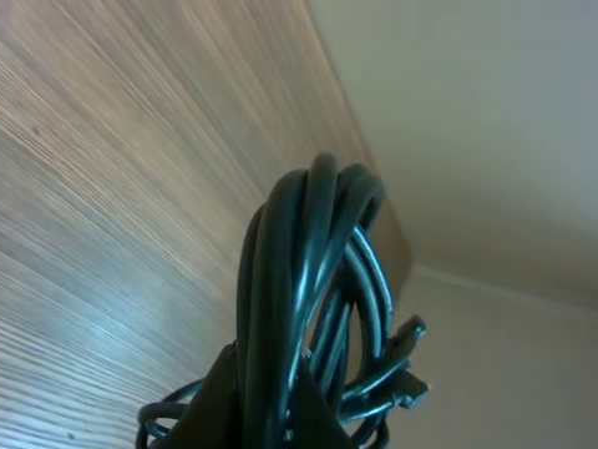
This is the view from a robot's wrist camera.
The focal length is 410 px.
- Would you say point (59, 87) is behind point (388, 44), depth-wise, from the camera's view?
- No
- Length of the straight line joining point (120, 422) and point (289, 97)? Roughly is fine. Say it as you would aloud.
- Forty-six centimetres
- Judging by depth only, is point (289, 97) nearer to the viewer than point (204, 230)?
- No
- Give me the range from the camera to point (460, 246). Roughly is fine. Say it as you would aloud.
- Ninety-one centimetres
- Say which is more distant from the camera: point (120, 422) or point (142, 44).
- Point (120, 422)
